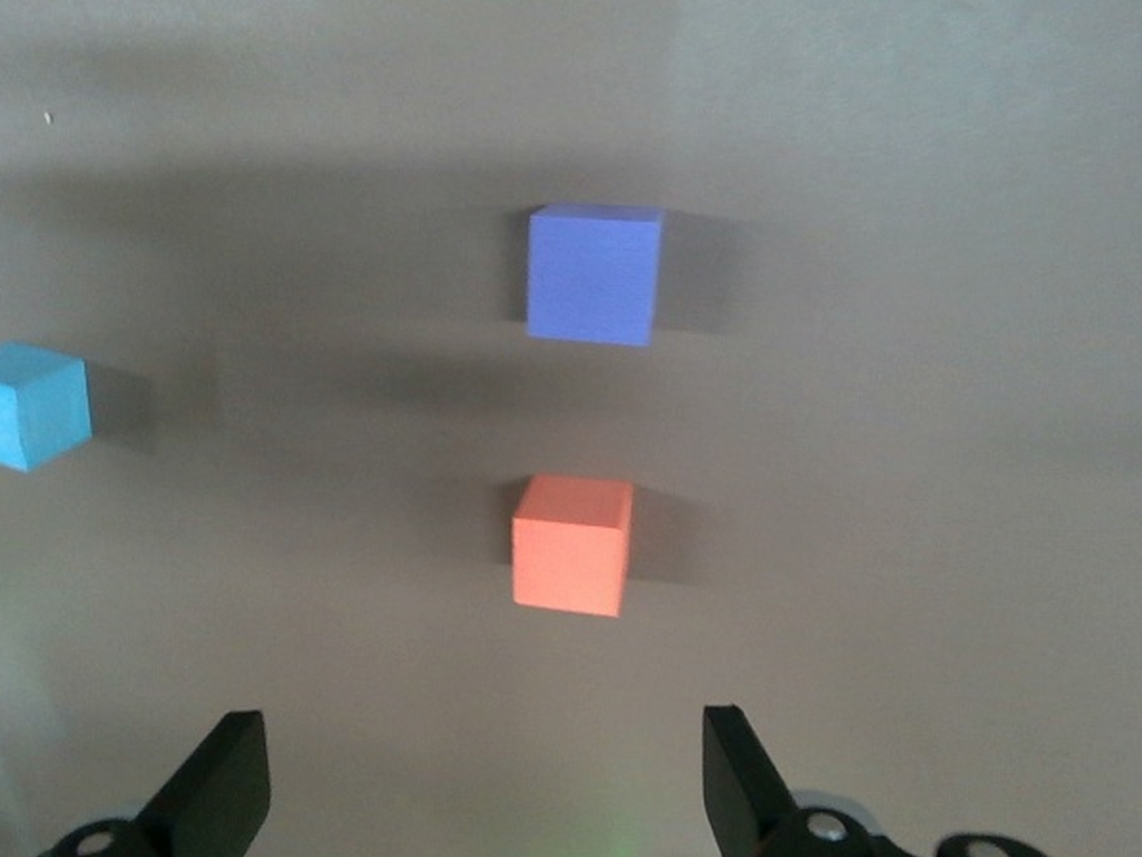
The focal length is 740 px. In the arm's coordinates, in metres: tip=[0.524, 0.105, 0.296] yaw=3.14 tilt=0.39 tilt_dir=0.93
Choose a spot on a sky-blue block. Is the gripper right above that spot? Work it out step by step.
Sky-blue block: pixel (14, 400)
Where the gripper would land: (630, 350)
Offset right in the image ≈ -0.378 m
Offset up in the image ≈ -0.035 m
Image right, in the arm's axes = (cos(yaw), sin(yaw)) = (cos(3.14), sin(3.14)) = (-1.000, 0.002)
Image up, in the arm's axes = (-sin(yaw), cos(yaw)) = (-0.002, -1.000)
Move = offset right · image right + offset up · image up = -0.378 · (-1.000, 0.002) + (-0.035) · (-0.002, -1.000) = (0.378, 0.034) m
Goal = tip + move = (0.524, 0.105) + (0.378, 0.034) = (0.902, 0.139) m
Length of the move = √(0.378² + 0.034²) = 0.380 m
Lined up (within 0.02 m)? 0.380 ≥ 0.02, so no
